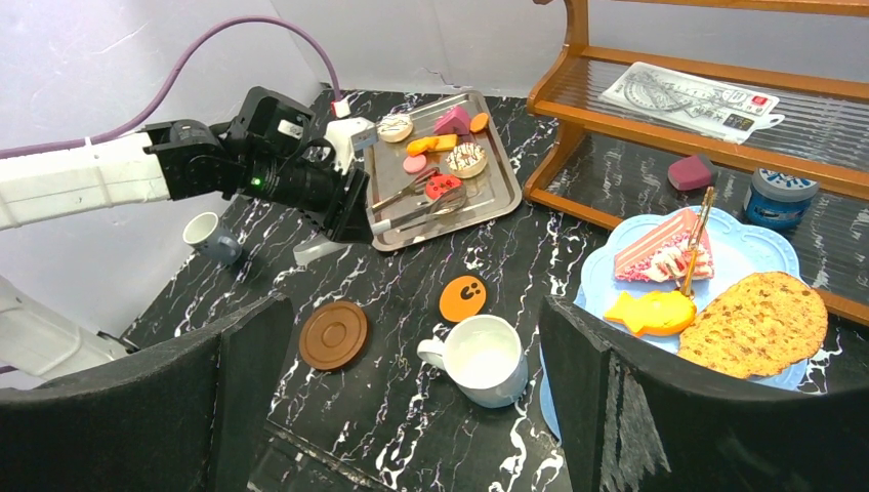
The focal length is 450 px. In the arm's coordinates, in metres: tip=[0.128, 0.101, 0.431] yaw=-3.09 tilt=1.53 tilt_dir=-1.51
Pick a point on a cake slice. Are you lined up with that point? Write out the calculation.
Cake slice: at (659, 250)
Spot straight below the gripper: below the image
Gap right in the image: about 0.129 m
Gap up in the image: about 0.125 m
Image right, in the arm's axes = (cos(yaw), sin(yaw)) = (cos(-3.09), sin(-3.09)) = (-0.999, -0.052)
Image up, in the arm's axes = (-sin(yaw), cos(yaw)) = (0.052, -0.999)
Move = gap right * image right + gap up * image up = 0.129 * (-0.999, -0.052) + 0.125 * (0.052, -0.999) = (-0.122, -0.132) m
Goal = tip + move = (0.128, 0.101) + (-0.122, -0.132) = (0.006, -0.031) m
Length of the move = sqrt((-0.122)^2 + (-0.132)^2) = 0.180 m
Lined up (within 0.02 m)? 0.180 >= 0.02, so no
